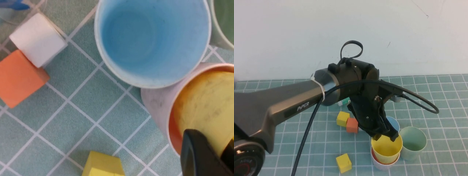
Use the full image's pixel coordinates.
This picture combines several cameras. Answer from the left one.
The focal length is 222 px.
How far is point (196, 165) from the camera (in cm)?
8.1
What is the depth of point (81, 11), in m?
0.22
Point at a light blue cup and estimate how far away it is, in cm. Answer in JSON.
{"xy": [152, 40], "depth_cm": 22.2}
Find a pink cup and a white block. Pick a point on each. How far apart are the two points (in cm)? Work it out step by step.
Pink cup: pixel (157, 101), depth: about 16.8 cm
White block: pixel (38, 38), depth: about 19.0 cm
Offset across the image: about 11.0 cm
Depth offset = 19.0 - 16.8 = 2.2 cm
Total distance = sqrt(offset across the image^2 + depth offset^2) = sqrt(11.0^2 + 2.2^2) = 11.2 cm
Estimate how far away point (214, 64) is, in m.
0.14
